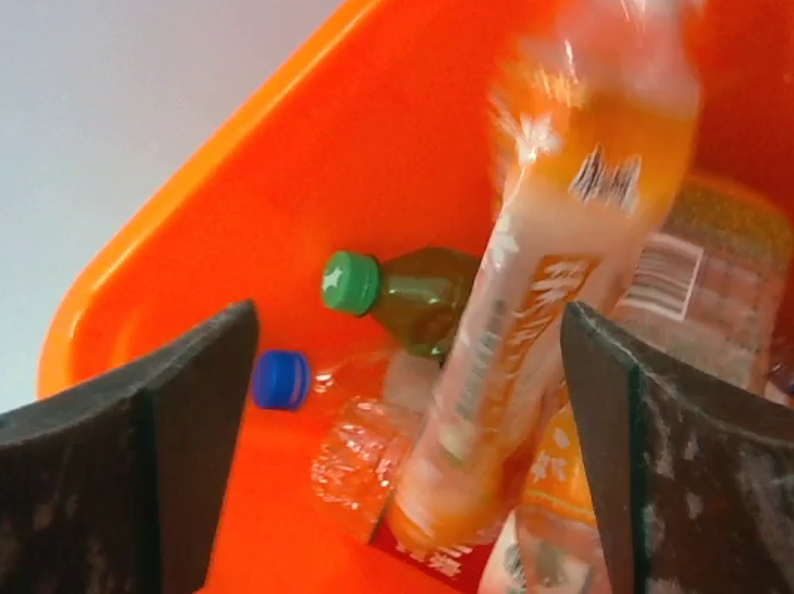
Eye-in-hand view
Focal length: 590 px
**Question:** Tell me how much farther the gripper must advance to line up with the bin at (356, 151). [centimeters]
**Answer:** 12.4 centimeters

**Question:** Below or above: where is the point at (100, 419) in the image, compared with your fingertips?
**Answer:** below

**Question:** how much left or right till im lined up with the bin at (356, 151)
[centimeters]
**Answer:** left: 3.0 centimeters

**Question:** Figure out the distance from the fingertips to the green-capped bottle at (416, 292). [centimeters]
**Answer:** 14.8 centimeters

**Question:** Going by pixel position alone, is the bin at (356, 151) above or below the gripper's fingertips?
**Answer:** above

